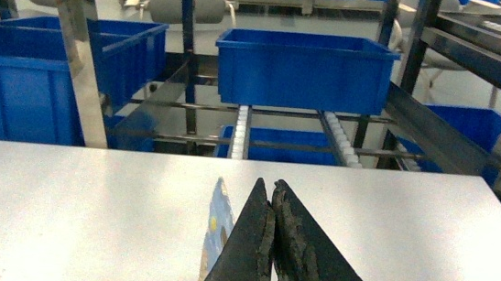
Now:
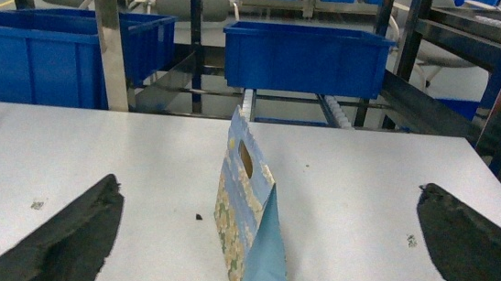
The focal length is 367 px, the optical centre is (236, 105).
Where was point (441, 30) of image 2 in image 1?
[448, 40]
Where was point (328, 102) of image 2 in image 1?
[328, 121]
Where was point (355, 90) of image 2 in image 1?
[357, 106]
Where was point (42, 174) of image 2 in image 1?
[3, 234]
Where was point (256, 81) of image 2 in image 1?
[252, 96]
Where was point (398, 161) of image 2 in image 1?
[408, 209]
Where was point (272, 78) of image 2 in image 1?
[268, 94]
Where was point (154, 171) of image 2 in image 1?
[131, 228]
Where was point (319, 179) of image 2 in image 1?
hidden
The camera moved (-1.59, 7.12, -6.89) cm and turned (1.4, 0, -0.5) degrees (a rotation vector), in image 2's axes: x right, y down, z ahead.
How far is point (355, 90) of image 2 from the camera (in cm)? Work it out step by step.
Match in image 1: (357, 106)
Lens distortion: small
Corrected for the turn = (357, 106) rotated by (-1.4, 0, 0.5) degrees = (357, 116)
Parallax in y = 116 - 90 = 26 px
Pixels from centre = 116 - 105 = 11 px
Depth = (focal length * move down - pixels from centre * move ahead) / parallax = (367 * 7.12 - 11 * (-6.89)) / 26 = (2613.04 - (-75.79)) / 26 = 2688.83 / 26 = 103.4 cm
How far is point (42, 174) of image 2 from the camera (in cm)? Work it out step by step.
Match in image 1: (3, 234)
Lens distortion: small
Corrected for the turn = (3, 234) rotated by (-1.4, 0, 0.5) degrees = (0, 242)
Parallax in y = 242 - 174 = 68 px
Pixels from centre = 242 - 105 = 137 px
Depth = (focal length * move down - pixels from centre * move ahead) / parallax = (367 * 7.12 - 137 * (-6.89)) / 68 = (2613.04 - (-943.93)) / 68 = 3556.97 / 68 = 52.3 cm
